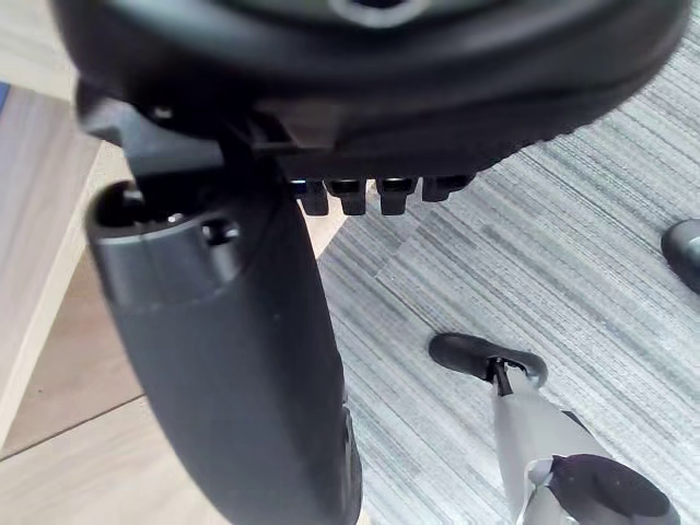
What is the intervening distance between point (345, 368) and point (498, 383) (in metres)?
0.291

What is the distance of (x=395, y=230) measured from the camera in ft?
2.021

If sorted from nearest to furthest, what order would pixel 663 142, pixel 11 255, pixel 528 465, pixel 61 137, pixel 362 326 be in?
pixel 61 137
pixel 11 255
pixel 528 465
pixel 663 142
pixel 362 326

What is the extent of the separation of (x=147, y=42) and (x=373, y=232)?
0.597m

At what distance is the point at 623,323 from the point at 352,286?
450 mm

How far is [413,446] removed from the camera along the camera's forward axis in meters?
0.646

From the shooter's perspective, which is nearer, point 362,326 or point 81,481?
point 81,481

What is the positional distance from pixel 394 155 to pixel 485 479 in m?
0.722

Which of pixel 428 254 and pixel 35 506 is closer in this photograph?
pixel 35 506

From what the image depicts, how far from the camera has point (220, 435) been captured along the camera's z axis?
6.0 cm

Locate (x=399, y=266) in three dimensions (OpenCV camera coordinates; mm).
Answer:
(80, 0, 619)

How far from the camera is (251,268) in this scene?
0.177ft

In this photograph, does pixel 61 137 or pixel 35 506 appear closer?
pixel 61 137

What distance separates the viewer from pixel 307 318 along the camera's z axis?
0.066 m

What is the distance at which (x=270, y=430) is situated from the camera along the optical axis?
62mm

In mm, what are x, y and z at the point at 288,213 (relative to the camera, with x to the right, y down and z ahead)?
(-14, -10, 64)

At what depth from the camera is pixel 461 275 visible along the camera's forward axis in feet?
1.914

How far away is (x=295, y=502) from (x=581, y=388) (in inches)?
24.61

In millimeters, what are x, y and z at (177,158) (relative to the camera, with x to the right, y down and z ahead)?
(-27, -16, 50)

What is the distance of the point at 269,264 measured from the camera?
0.190 ft

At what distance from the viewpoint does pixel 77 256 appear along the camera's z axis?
0.244 metres

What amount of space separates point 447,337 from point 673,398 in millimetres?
346

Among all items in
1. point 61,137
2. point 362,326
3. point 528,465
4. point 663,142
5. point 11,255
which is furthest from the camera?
point 362,326
